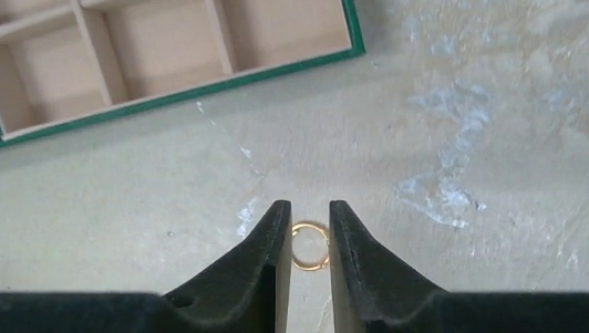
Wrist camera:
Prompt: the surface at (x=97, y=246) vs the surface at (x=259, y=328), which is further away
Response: surface at (x=97, y=246)

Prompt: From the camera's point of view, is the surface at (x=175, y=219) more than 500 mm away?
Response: no

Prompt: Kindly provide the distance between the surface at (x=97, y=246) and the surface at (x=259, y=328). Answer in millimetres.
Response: 183

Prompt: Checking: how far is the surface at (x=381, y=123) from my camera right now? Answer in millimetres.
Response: 193

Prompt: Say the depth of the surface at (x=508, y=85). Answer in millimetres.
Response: 182

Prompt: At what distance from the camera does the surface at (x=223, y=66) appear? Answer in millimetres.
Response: 176

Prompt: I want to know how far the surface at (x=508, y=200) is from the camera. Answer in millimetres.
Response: 192

